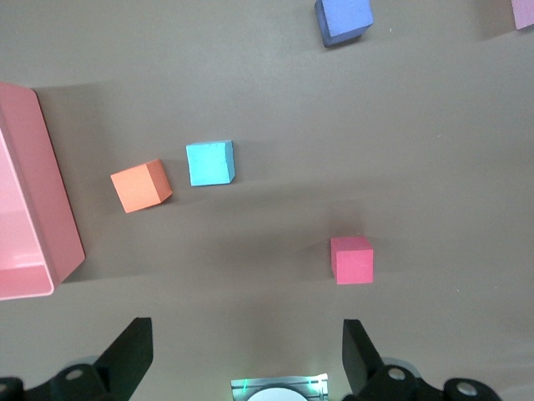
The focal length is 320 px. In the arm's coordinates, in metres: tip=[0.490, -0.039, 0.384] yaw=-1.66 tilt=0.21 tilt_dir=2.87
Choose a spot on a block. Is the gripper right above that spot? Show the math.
Block: at (142, 185)
Spot straight below the gripper: (272, 171)
Error right in the picture ≈ -0.194 m
Error up in the picture ≈ -0.005 m
Picture right, in the arm's axes = (cos(yaw), sin(yaw)) = (cos(-1.66), sin(-1.66)) = (-0.089, -0.996)
Picture up, in the arm's axes = (-sin(yaw), cos(yaw)) = (0.996, -0.089)
Move = error right * picture right + error up * picture up = -0.194 * (-0.089, -0.996) + (-0.005) * (0.996, -0.089) = (0.012, 0.194) m
Goal = tip + move = (0.490, -0.039) + (0.012, 0.194) = (0.502, 0.155) m
Length of the move = sqrt(0.012^2 + 0.194^2) = 0.194 m
Lined up (within 0.02 m)? 0.194 >= 0.02, so no
